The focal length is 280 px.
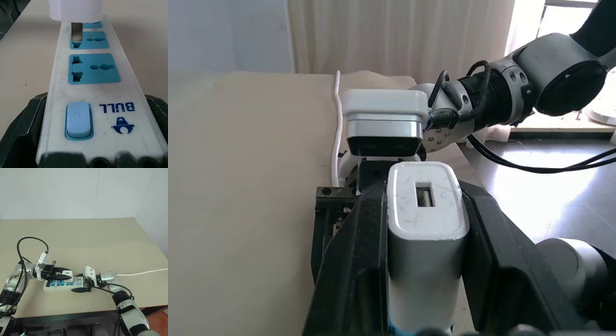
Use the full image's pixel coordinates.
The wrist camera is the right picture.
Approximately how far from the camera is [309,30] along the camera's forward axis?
3.770ft

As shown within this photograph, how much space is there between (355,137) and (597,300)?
364 mm

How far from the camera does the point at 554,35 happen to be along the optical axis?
0.887ft

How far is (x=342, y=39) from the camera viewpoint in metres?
1.16

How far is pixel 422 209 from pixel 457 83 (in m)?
0.21

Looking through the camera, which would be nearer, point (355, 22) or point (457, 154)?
point (457, 154)

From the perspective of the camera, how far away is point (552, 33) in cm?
27.4

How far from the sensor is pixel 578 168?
0.29 m

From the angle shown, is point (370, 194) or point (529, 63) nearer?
point (370, 194)

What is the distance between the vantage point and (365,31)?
3.786ft

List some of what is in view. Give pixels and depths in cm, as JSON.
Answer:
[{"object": "charger", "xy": [425, 218], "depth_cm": 7.6}]

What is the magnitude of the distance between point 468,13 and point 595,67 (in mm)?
1077

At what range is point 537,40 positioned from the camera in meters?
0.27

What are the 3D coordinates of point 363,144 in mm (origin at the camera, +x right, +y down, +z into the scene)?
(-16, -14, 162)

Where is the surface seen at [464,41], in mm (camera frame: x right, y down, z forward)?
(325, -562, 1212)

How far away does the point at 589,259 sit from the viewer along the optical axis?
0.33 meters

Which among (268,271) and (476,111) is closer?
(268,271)

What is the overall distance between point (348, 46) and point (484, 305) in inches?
49.70
